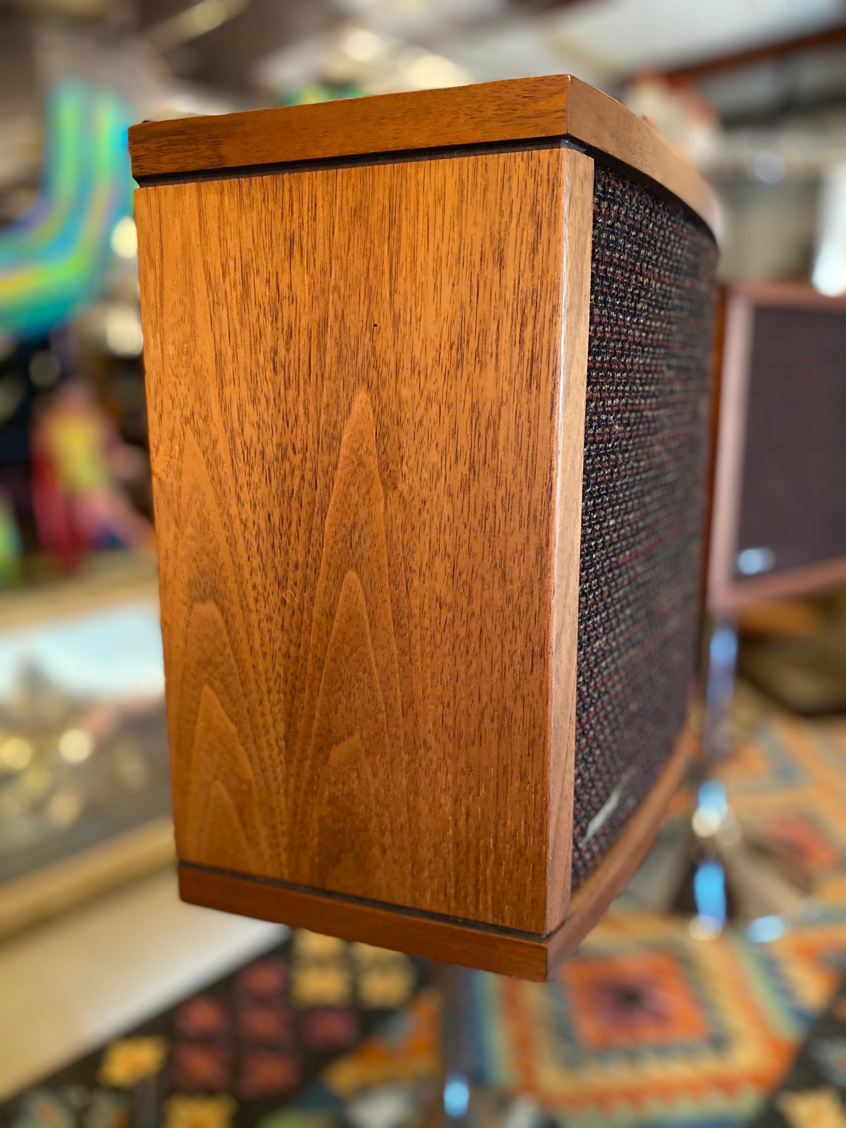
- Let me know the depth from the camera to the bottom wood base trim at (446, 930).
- 46.8 centimeters.
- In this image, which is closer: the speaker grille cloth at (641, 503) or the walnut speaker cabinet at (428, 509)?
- The walnut speaker cabinet.
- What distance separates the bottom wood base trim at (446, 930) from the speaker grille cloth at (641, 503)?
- 19.5 centimeters.
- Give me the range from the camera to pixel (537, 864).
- 44.5 centimeters.
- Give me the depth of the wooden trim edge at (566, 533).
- 42.6 centimeters.
